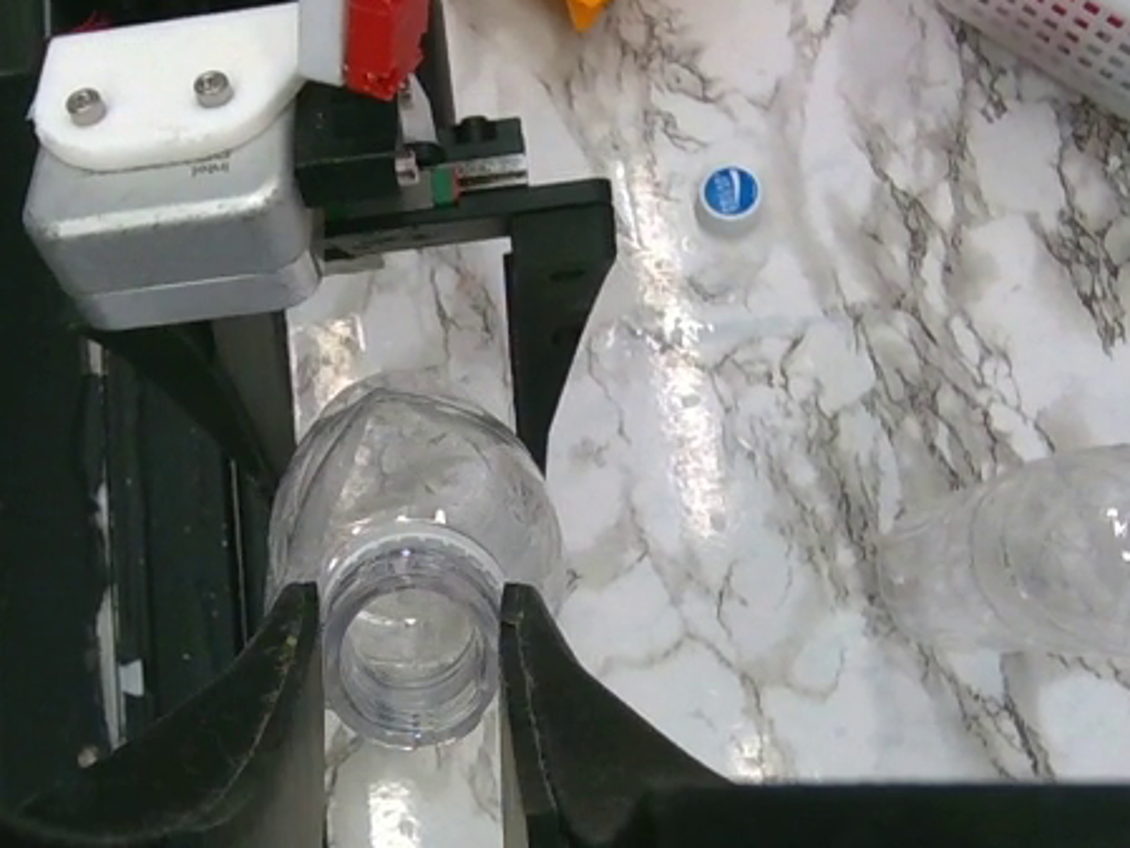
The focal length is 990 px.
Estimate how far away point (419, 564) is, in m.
0.14
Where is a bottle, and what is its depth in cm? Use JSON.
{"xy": [1113, 549], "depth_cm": 25.8}
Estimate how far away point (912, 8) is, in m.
0.48
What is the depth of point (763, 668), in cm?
43.5
